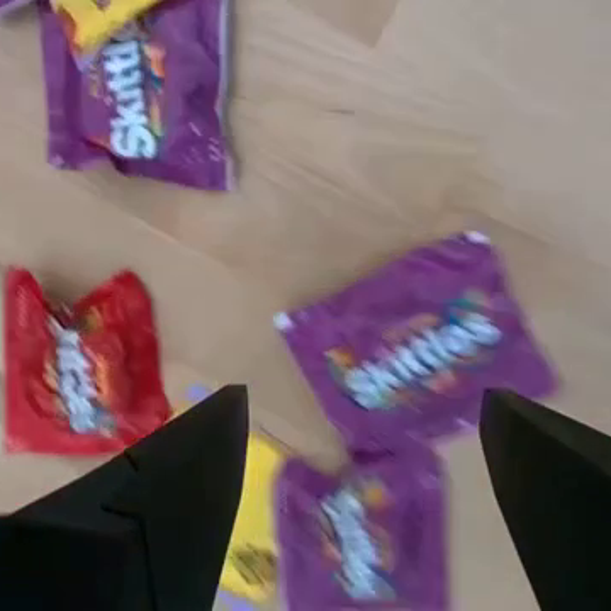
* **side shift to align with the purple packet at pixel x=416, y=362:** 0.026 metres to the right
